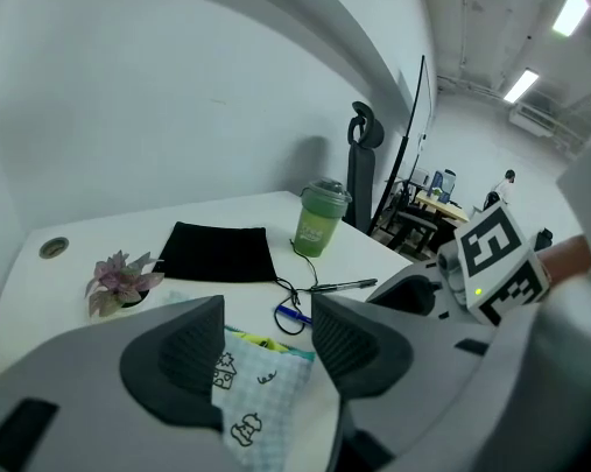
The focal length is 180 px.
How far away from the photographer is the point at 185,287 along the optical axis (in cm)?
22.5

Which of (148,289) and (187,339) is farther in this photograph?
(148,289)

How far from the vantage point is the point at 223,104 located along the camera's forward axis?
38.8 centimetres

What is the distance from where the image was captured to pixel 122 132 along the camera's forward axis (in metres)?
0.241

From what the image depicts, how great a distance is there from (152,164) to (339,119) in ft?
3.001

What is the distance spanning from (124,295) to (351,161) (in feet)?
1.981

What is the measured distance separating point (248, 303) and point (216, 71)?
55.9 cm

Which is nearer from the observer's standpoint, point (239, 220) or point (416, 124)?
point (239, 220)

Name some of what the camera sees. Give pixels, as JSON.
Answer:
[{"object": "pouch", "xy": [259, 409]}]

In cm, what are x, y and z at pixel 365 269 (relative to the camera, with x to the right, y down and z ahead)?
(15.1, 7.4, 37.6)

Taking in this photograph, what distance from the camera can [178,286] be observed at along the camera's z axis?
22.1cm

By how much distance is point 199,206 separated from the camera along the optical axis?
0.420m

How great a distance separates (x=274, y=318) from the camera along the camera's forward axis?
9.14 inches

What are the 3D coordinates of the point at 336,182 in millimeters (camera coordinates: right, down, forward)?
(78, -98, 316)

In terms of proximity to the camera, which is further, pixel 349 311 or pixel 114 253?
pixel 114 253

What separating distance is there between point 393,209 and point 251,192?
2.640 m

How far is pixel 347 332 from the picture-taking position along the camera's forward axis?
0.241 ft

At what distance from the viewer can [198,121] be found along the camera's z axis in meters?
0.366
